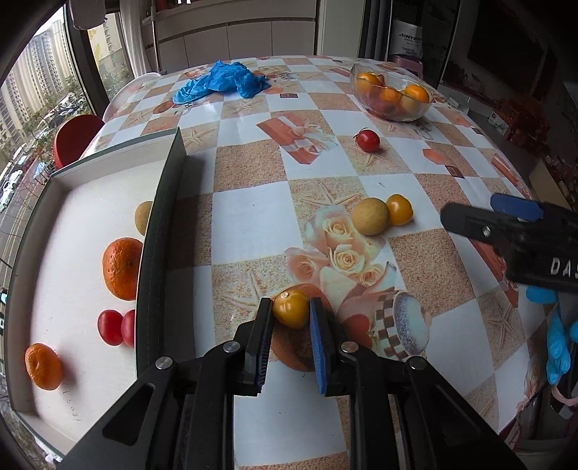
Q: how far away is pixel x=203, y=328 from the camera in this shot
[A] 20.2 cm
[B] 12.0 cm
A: [B] 12.0 cm
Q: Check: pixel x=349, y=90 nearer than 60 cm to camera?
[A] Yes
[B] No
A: [A] Yes
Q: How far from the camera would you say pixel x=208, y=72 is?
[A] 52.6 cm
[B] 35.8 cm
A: [B] 35.8 cm
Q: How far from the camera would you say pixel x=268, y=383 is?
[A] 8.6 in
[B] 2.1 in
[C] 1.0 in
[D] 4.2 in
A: [D] 4.2 in
